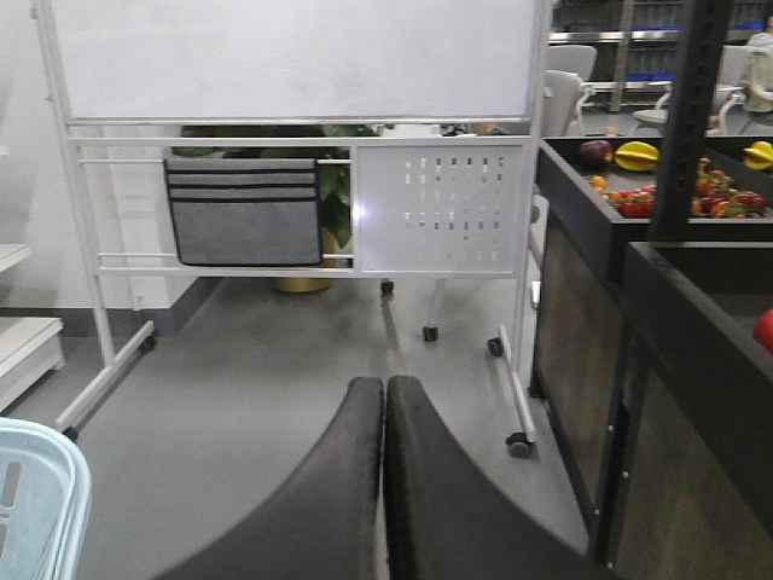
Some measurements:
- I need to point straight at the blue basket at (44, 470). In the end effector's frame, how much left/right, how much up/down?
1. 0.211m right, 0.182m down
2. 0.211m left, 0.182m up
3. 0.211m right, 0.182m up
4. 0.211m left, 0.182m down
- 4
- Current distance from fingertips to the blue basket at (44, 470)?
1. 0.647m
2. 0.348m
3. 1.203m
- 2
